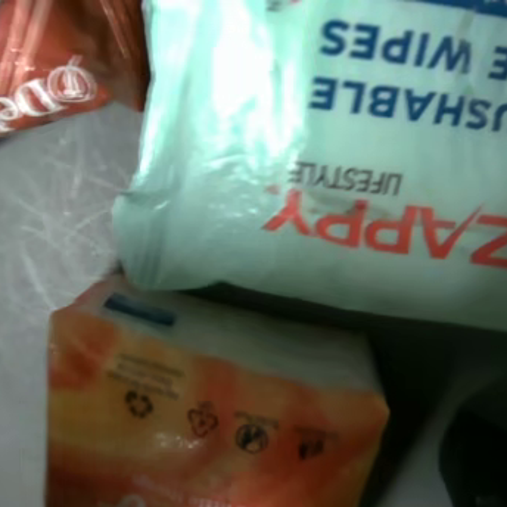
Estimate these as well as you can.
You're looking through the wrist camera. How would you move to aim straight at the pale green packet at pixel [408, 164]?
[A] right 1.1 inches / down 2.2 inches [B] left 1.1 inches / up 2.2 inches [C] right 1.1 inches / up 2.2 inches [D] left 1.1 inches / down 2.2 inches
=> C
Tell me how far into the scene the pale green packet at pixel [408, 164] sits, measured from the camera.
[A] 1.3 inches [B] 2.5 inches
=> B
